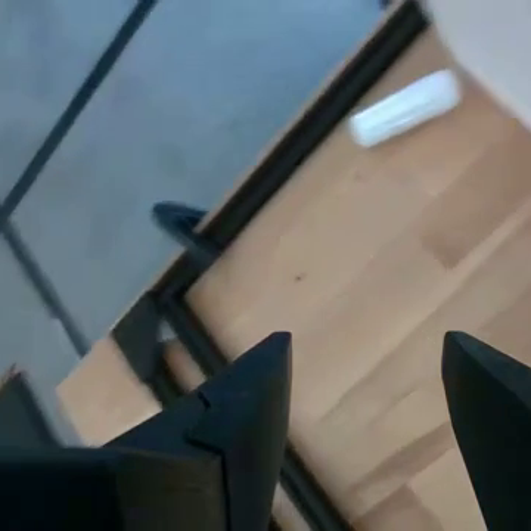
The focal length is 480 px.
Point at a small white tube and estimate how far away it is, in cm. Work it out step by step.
Pixel: (429, 96)
Edge pixels: (352, 135), (458, 83)
Size in the image = √((458 − 352)² + (135 − 83)²) = 118 px
Actual size ≈ 8.3 cm
Depth = focal length × actual size / size in the image = 480 × 8.3 / 118 = 33.8 cm
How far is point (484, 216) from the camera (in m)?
0.337
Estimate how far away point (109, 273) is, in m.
1.435
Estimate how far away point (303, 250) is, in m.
0.390
